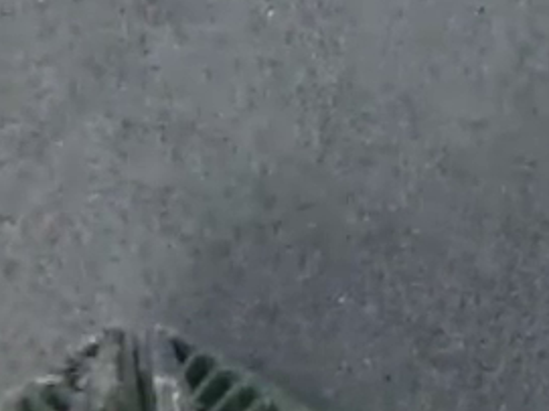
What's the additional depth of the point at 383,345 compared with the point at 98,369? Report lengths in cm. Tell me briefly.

About 2.4 centimeters further away.

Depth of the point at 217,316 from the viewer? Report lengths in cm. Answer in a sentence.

The depth is 13.8 centimeters.

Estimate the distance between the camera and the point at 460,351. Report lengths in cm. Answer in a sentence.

I'd estimate 14.1 centimeters.

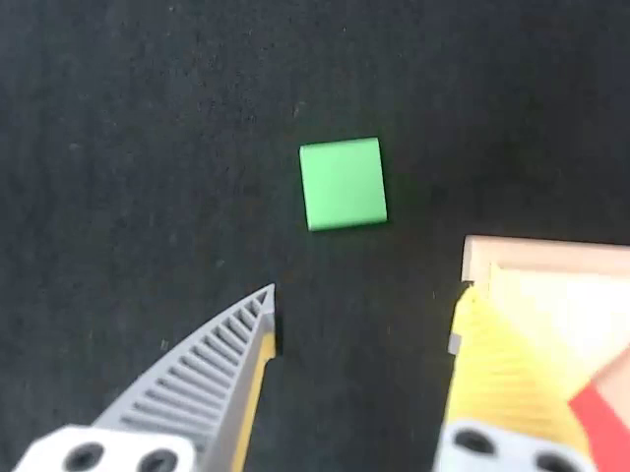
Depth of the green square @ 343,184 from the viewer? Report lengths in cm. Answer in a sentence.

The depth is 19.4 centimeters.

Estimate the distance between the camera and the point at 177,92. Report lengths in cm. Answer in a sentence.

I'd estimate 20.1 centimeters.

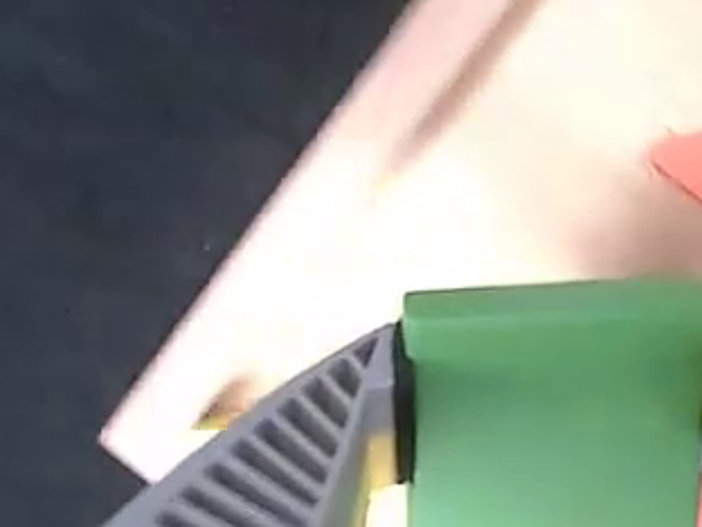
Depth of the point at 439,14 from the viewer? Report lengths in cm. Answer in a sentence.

The depth is 13.7 centimeters.

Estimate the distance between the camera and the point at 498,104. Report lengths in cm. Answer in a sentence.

I'd estimate 14.0 centimeters.

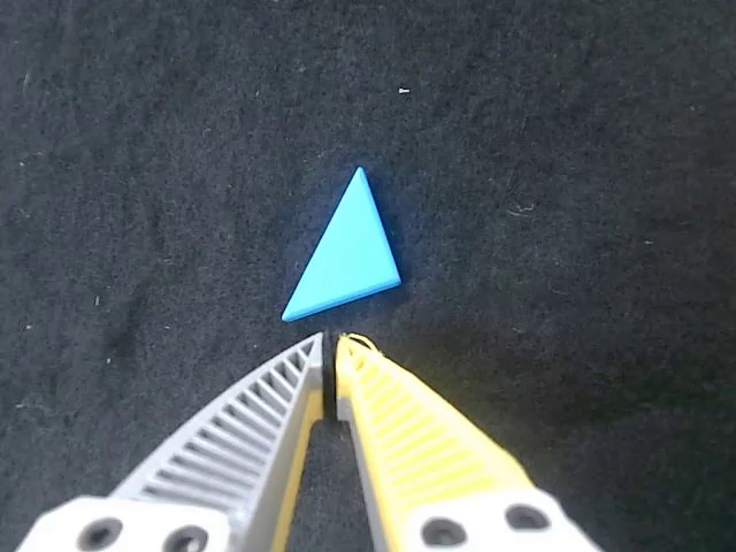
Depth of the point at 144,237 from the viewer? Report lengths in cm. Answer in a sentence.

The depth is 16.0 centimeters.

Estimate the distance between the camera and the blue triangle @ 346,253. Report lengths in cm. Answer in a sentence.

I'd estimate 13.9 centimeters.

